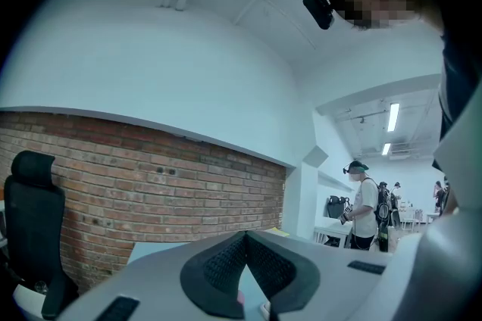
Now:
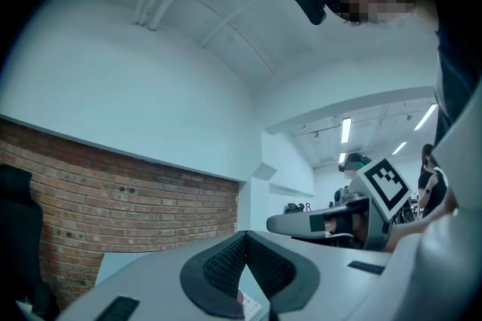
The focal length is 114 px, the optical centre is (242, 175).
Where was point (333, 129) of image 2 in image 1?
[378, 115]
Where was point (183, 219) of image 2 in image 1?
[228, 206]
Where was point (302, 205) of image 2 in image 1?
[343, 199]
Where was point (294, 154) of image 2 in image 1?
[337, 141]
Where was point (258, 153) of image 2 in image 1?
[311, 134]
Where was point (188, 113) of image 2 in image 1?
[234, 86]
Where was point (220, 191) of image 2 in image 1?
[267, 177]
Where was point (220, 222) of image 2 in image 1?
[265, 212]
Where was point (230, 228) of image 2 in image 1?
[275, 218]
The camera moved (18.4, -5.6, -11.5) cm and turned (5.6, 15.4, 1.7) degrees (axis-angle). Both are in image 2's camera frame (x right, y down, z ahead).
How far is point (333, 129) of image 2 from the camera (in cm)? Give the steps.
In image 1: (378, 115)
Lens distortion: too large to triangulate
Depth by eye: about 272.2 cm
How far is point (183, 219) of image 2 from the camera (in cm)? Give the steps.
In image 1: (228, 206)
Lens distortion: too large to triangulate
Depth by eye: about 84.5 cm
